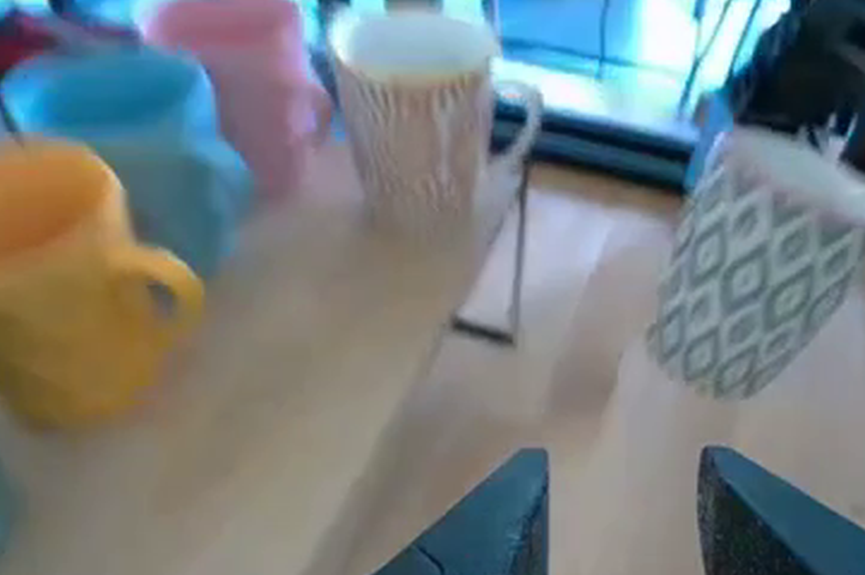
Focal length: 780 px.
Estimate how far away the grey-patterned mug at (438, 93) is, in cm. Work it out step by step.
Real span ≈ 12.1 cm
Edge pixels: (420, 2), (463, 218)
Span in pixels = sqrt((463 - 420)^2 + (218 - 2)^2) = 220 px
Depth = focal length * real span / span in pixels = 780 * 12.1 / 220 = 42.9 cm
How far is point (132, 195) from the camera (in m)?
0.357
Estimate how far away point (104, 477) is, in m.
0.332
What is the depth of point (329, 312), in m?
0.411
